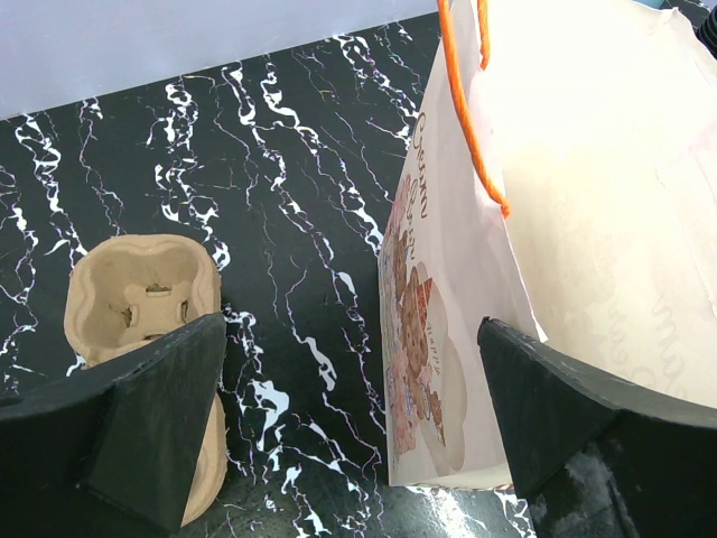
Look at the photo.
The camera sees the spot at pixel (141,446) at a depth of 91 mm.
The camera sees the spot at pixel (384,250) at a depth of 396 mm.
The camera sees the spot at pixel (6,150) at a depth of 462 mm.
The camera sees the spot at pixel (194,323) at a depth of 132 mm.
The camera sees the spot at pixel (449,492) at a depth of 349 mm.
The camera sees the spot at pixel (253,489) at a depth of 339 mm.
